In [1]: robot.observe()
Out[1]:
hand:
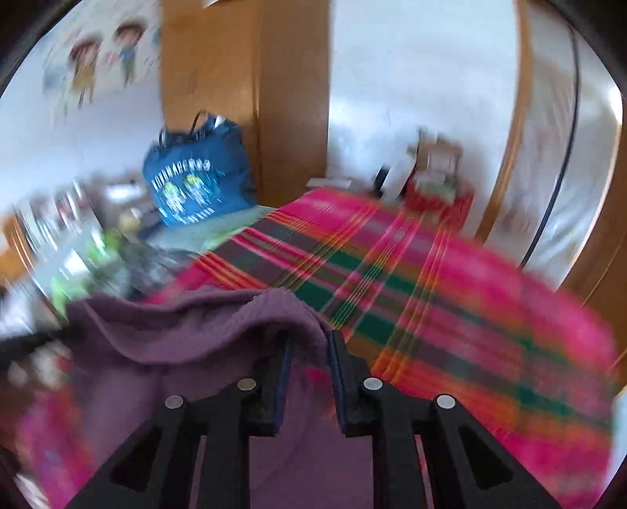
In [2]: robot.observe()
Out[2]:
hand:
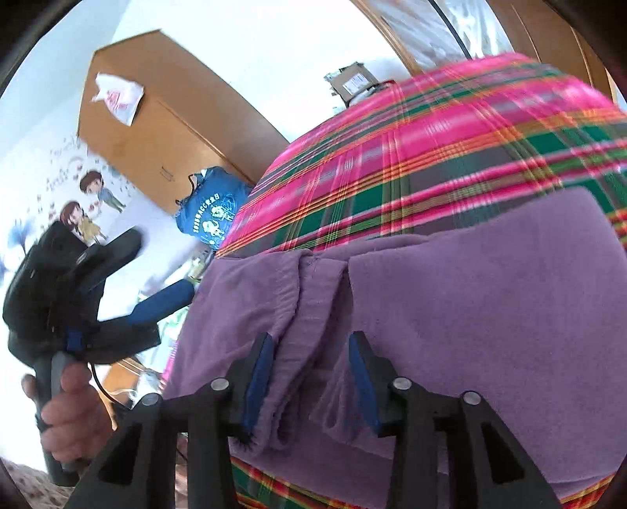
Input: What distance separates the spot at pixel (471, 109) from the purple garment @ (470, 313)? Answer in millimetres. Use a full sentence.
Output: The 3D distance between the spot at pixel (471, 109) and the purple garment @ (470, 313) comes to 285 millimetres.
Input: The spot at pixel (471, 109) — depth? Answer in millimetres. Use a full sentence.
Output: The spot at pixel (471, 109) lies at roughly 197 millimetres from the camera.
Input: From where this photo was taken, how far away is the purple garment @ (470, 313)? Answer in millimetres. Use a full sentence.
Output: The purple garment @ (470, 313) lies at roughly 89 millimetres from the camera.
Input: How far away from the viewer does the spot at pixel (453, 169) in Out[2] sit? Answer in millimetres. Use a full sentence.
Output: The spot at pixel (453, 169) in Out[2] lies at roughly 173 millimetres from the camera.
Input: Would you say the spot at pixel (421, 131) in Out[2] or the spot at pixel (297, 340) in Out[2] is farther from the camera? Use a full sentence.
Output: Between the spot at pixel (421, 131) in Out[2] and the spot at pixel (297, 340) in Out[2], the one lying at greater depth is the spot at pixel (421, 131) in Out[2].
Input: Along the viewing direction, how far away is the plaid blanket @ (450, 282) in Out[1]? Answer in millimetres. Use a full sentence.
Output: The plaid blanket @ (450, 282) in Out[1] is at a depth of 283 millimetres.
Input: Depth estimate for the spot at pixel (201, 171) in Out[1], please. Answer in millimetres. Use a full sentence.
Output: The distance from the camera to the spot at pixel (201, 171) in Out[1] comes out to 517 millimetres.
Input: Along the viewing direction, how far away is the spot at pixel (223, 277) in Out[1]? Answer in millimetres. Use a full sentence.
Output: The camera sees the spot at pixel (223, 277) in Out[1] at a depth of 279 millimetres.
